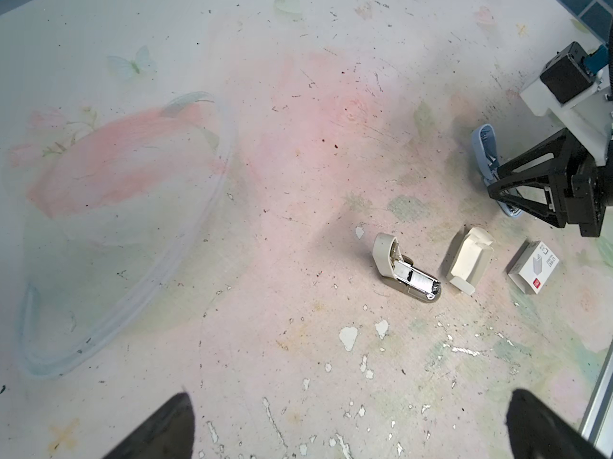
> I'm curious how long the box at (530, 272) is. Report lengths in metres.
around 0.058 m
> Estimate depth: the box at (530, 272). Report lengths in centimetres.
36.2 cm.
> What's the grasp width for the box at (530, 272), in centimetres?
Somewhere near 3.7 cm.
